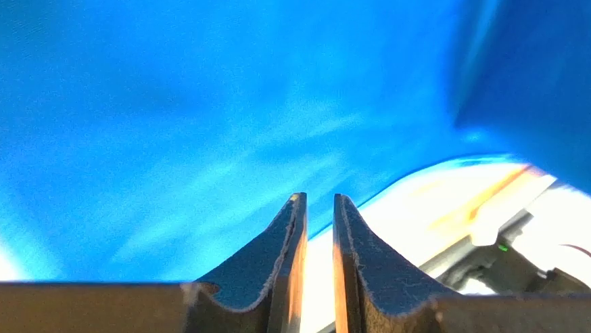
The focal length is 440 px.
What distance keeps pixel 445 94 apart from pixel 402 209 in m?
0.11

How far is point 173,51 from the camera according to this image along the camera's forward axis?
5.37 inches

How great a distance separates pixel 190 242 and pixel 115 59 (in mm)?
95

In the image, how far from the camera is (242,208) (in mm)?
204

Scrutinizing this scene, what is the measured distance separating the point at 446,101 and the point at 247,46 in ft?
0.51

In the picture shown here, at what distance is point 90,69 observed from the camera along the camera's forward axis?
125 mm

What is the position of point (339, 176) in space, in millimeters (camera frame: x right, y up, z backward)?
(25, -5, -239)

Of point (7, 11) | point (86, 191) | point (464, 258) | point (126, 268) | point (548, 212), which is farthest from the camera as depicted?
point (548, 212)

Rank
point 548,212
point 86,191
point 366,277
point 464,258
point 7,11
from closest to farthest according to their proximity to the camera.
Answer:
1. point 366,277
2. point 7,11
3. point 86,191
4. point 464,258
5. point 548,212

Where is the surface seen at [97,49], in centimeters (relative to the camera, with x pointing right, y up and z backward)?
(-5.5, 3.3, -12.3)

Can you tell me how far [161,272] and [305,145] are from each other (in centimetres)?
8.6

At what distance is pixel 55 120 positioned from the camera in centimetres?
12.9

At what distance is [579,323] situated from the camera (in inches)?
1.21

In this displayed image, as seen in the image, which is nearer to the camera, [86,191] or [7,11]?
[7,11]

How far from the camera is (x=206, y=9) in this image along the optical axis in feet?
0.44

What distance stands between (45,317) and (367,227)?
0.09 metres

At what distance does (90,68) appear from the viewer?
0.410ft

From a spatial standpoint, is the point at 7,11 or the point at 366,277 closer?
the point at 366,277

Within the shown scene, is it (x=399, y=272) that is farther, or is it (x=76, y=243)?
(x=76, y=243)

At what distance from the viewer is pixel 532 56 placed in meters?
0.21

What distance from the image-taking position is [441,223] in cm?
41.1

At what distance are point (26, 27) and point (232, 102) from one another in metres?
0.07

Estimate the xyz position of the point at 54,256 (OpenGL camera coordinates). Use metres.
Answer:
(-0.084, -0.031, -0.159)
